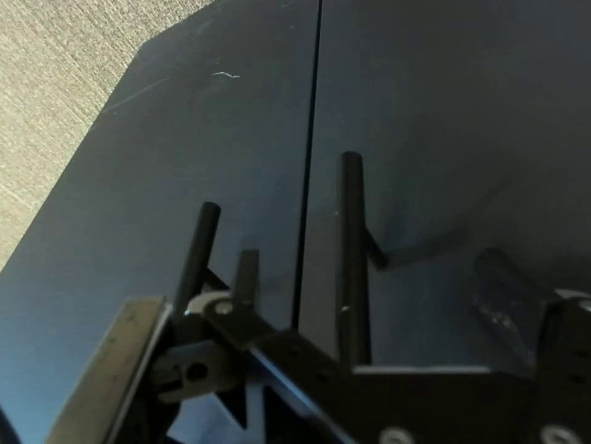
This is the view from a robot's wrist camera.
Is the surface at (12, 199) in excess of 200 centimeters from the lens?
no
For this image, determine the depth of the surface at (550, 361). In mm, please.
94 millimeters
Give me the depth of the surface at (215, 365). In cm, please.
11.3 centimeters
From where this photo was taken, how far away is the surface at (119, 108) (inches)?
21.9 inches
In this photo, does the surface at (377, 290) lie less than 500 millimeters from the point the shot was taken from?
yes
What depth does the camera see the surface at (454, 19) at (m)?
0.290 meters
